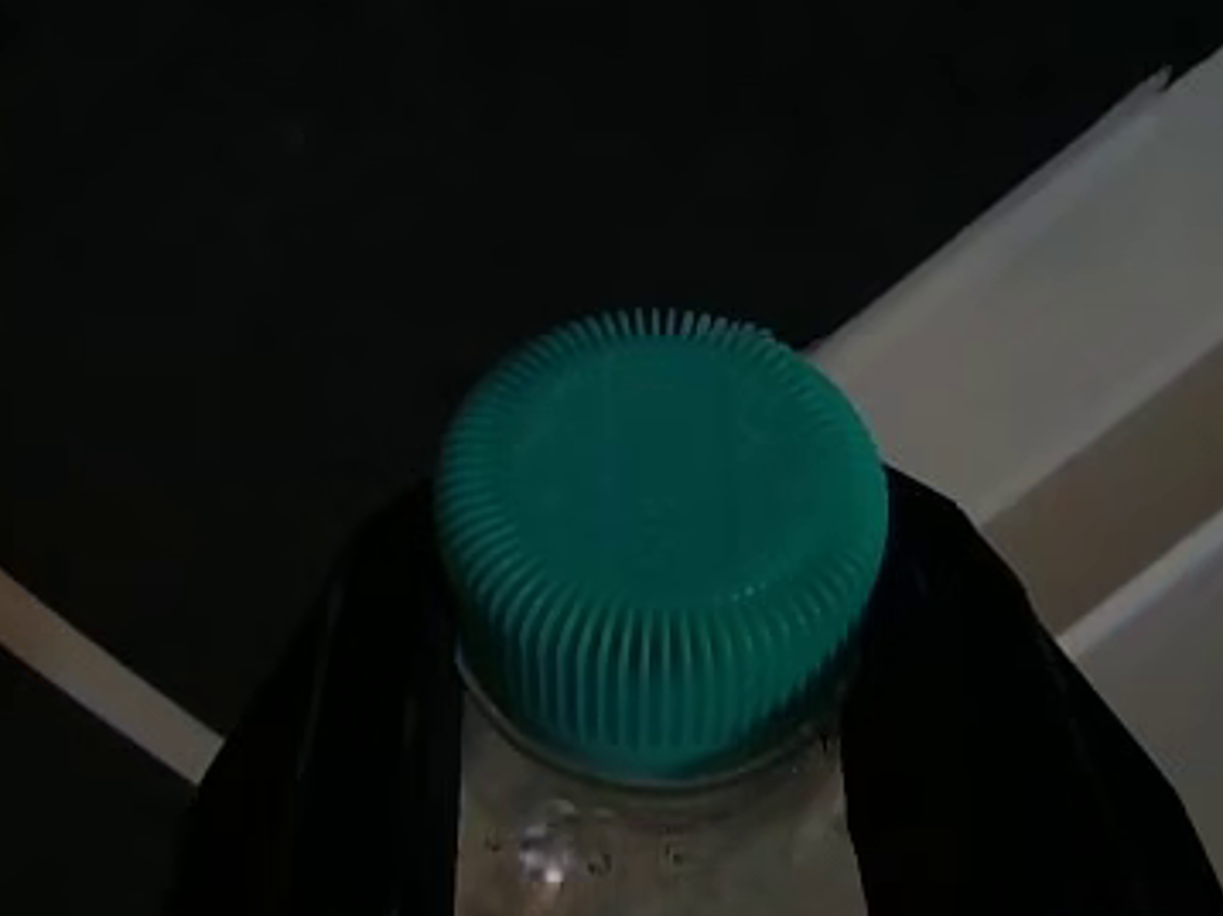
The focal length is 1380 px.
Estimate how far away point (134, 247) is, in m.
0.555
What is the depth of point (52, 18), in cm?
52.2
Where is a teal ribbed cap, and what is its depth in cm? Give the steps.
Location: (661, 487)
Opposite edges: (662, 312), (662, 780)
Apparent span = 780 - 312 = 468 px
Actual span ≈ 3.0 cm
Distance from the camera = focal length × actual span / apparent span = 1380 × 3.0 / 468 = 8.8 cm
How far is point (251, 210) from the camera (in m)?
0.558
